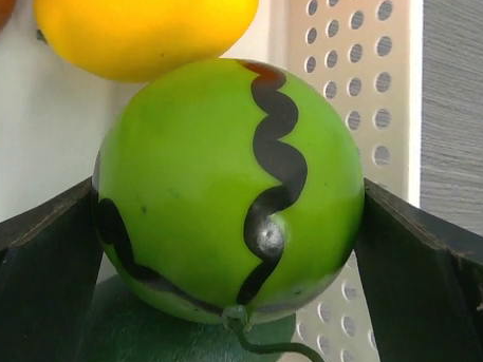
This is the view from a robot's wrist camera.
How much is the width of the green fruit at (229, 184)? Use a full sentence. The green fruit at (229, 184) has a width of 7.2 cm.
